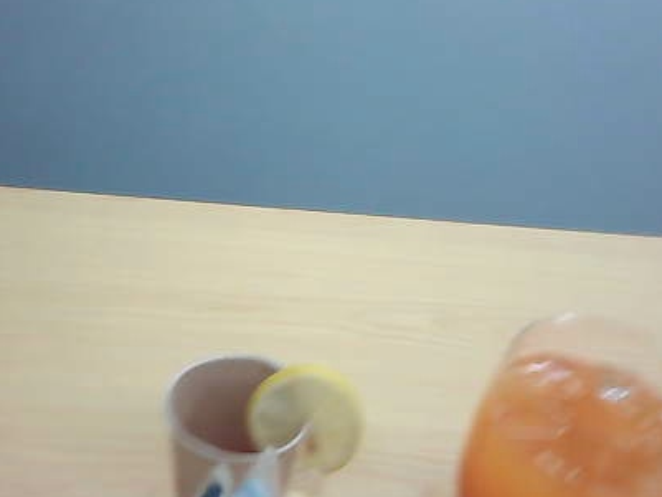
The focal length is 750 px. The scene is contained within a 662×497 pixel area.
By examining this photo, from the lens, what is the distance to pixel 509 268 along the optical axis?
0.724 m

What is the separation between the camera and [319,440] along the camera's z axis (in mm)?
376

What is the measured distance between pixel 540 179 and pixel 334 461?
1.605 feet

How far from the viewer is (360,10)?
0.686 metres

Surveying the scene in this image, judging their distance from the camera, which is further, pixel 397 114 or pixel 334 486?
pixel 397 114

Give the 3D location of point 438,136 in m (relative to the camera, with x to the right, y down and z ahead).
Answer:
(0.108, -0.113, 0.752)

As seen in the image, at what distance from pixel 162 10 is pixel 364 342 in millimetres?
354

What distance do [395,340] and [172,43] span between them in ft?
1.131

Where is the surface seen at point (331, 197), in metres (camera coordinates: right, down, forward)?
(0.000, -0.053, 0.778)

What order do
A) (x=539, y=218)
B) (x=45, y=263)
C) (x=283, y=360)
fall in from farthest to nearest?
(x=539, y=218) → (x=45, y=263) → (x=283, y=360)

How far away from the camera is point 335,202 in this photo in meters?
0.782

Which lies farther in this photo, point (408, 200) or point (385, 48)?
point (408, 200)

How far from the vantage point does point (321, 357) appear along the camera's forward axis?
22.38 inches

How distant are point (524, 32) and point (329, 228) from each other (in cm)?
26.3

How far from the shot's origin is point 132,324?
0.578 metres

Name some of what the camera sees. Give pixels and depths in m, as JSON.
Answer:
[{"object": "lemon slice", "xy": [309, 413], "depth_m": 0.374}, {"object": "paper cup", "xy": [213, 421], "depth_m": 0.410}]

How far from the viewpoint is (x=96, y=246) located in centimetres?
67.0

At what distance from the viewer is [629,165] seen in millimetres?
780
